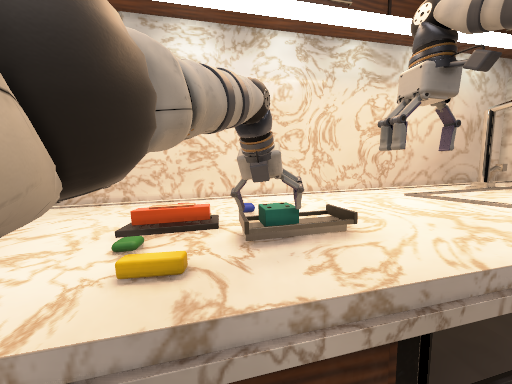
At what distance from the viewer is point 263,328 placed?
208mm

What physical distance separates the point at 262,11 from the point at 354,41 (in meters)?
0.696

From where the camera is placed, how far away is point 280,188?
1.235 metres

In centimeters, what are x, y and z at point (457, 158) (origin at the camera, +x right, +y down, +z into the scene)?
(167.3, -27.8, 151.0)

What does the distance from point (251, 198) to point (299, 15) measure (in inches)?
40.99

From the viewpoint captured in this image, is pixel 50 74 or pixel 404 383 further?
pixel 404 383

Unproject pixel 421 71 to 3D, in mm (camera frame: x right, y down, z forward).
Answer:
(282, -205, 310)

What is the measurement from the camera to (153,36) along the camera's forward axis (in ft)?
3.299

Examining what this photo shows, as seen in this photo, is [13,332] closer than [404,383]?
Yes

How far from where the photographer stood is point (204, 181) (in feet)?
3.721

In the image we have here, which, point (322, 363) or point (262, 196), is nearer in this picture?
point (322, 363)

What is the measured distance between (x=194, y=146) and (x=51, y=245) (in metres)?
0.793

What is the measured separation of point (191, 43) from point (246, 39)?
1.068ft

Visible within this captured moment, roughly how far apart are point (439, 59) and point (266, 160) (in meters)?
0.333

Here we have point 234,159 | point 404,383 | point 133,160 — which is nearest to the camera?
point 133,160

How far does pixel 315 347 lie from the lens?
0.696 ft

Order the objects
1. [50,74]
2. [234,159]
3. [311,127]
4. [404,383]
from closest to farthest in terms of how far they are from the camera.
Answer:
[50,74] → [404,383] → [234,159] → [311,127]

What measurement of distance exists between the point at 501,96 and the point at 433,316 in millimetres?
2447

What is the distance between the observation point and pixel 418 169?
144.4 cm

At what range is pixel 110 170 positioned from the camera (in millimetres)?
70

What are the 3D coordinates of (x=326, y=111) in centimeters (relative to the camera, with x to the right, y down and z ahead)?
(48.3, -55.1, 124.5)

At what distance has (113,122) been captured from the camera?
2.38 inches

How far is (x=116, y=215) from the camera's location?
73.8cm
